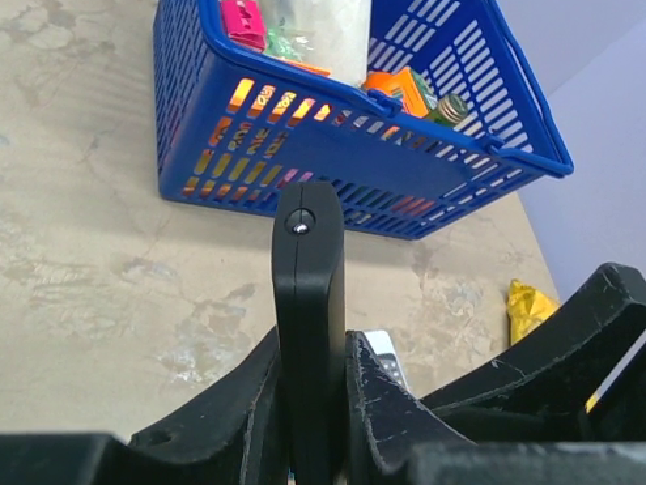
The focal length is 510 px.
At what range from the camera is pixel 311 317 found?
0.290ft

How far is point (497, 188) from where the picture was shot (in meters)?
0.529

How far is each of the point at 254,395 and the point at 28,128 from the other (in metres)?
0.435

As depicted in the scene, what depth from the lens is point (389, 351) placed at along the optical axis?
20.28 inches

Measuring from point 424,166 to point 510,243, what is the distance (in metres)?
0.366

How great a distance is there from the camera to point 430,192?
52.3 centimetres

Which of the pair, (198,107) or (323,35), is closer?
(198,107)

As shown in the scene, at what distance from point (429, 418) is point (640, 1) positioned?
0.892 m

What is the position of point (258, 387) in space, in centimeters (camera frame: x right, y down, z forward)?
(-1.3, 2.8, 9.9)

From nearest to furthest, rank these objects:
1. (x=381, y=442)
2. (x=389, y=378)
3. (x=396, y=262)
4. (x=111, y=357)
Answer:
(x=381, y=442) < (x=389, y=378) < (x=111, y=357) < (x=396, y=262)

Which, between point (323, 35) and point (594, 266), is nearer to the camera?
point (323, 35)

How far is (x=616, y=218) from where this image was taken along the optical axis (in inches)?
30.06

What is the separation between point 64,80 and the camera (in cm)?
48.4

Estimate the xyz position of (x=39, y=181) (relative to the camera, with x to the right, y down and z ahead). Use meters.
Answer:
(-0.229, -0.050, 0.423)

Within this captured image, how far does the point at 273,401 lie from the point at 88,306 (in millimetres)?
341

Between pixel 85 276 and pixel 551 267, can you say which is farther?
pixel 551 267

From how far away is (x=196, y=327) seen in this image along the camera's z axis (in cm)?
43.4

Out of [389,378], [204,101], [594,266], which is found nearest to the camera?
[389,378]

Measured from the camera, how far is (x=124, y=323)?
1.325ft

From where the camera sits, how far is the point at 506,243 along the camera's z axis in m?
0.767

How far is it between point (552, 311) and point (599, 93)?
39.5 cm

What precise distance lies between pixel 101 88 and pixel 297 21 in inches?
7.84

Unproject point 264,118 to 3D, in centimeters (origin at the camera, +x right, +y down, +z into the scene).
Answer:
(-4.3, -9.2, 38.2)
